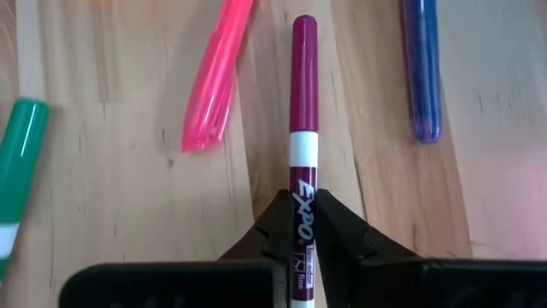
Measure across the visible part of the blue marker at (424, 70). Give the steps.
Actual span: about 1.1 cm
Edge pixels: (407, 72), (438, 70)
Span in the image = sqrt((438 - 407)^2 + (72 - 70)^2) = 31 px
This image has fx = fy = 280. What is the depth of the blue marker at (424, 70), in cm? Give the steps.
Distance from the camera = focal length * actual span / span in the image = 280 * 1.1 / 31 = 9.9 cm
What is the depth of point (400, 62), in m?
0.108
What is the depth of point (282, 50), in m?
0.105
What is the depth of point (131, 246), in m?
0.099
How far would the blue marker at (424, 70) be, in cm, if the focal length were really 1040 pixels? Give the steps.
Distance from the camera = focal length * actual span / span in the image = 1040 * 1.1 / 31 = 36.9 cm
